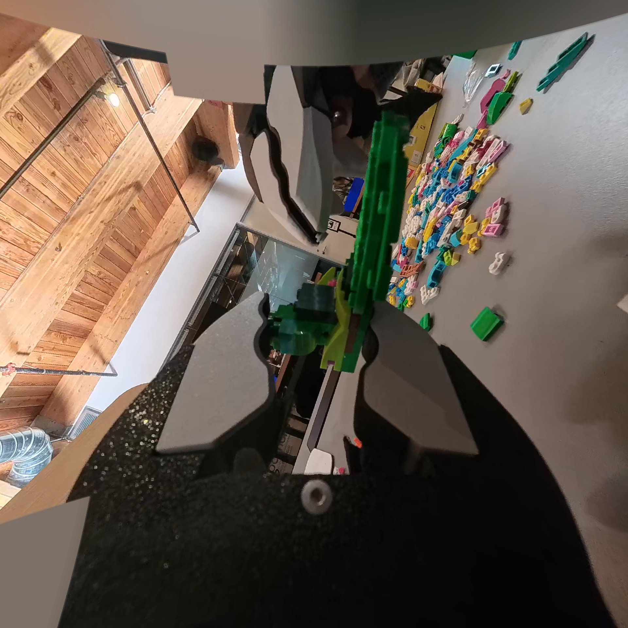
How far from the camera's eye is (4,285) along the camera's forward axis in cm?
237.9

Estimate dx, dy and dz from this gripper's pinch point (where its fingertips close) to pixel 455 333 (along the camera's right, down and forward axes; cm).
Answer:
(10.3, 2.3, 4.9)

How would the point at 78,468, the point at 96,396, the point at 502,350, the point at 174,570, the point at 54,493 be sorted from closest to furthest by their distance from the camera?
the point at 174,570
the point at 502,350
the point at 54,493
the point at 78,468
the point at 96,396

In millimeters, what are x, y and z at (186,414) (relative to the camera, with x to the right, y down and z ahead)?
(-33, 26, 68)

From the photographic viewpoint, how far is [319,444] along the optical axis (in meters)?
0.466

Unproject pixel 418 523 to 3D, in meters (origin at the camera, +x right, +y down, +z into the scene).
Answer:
(0.018, 0.037, 0.046)

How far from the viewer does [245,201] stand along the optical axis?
4534 mm

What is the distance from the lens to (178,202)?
4.250 m

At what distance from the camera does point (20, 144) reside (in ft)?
6.982

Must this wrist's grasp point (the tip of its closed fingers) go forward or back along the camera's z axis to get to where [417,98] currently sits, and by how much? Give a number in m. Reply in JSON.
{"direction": "forward", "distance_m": 0.024}

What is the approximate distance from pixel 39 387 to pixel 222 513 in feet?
14.924

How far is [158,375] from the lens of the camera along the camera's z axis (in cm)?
7.9

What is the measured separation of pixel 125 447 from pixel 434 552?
0.066m

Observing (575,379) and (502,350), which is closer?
(575,379)

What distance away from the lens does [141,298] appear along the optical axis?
12.477 feet

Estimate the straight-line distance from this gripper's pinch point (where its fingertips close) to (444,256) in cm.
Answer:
17.5

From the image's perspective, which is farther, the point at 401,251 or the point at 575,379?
the point at 401,251

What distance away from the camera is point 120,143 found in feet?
9.780

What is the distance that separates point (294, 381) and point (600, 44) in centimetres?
171.5

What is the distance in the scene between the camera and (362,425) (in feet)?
0.240

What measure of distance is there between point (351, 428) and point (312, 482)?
0.308 meters

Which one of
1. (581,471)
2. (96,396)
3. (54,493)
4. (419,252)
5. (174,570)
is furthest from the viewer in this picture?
(96,396)

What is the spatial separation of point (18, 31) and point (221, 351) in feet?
10.174

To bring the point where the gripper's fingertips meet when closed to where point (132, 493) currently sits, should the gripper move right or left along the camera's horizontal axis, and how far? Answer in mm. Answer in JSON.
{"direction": "left", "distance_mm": 37}

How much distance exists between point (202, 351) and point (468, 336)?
0.167 meters

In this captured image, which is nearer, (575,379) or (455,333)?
(575,379)

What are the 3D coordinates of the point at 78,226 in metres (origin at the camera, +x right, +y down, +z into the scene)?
(-2.404, -0.896, 2.687)
